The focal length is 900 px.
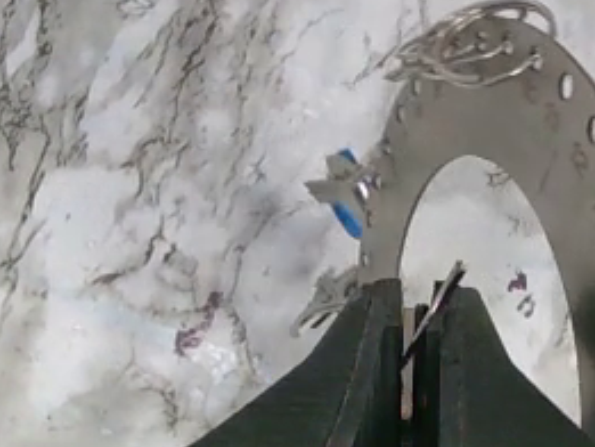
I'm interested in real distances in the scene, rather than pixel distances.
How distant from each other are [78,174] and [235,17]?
0.243 ft

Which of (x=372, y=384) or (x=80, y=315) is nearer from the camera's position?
(x=372, y=384)

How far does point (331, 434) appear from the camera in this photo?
0.280 ft

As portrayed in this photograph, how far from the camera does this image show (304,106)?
12.83 inches

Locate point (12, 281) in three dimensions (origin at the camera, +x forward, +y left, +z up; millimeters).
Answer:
(304, 89, -18)

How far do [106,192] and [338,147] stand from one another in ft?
0.270

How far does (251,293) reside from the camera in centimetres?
32.9

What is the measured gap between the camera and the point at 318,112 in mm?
328

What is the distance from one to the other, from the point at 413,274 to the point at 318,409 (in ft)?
0.857

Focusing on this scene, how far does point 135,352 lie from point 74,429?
3.2 cm

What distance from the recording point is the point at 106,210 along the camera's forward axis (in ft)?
1.017

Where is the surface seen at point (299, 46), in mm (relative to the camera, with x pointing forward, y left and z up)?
(322, -1, 63)

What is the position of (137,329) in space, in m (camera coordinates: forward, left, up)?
(0.319, 0.053, -0.036)

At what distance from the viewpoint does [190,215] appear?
1.046 feet

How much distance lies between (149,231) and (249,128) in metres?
0.049

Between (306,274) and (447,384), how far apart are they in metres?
0.237

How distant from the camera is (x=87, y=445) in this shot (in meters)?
0.319

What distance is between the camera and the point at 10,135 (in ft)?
0.977

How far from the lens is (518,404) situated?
0.090 meters
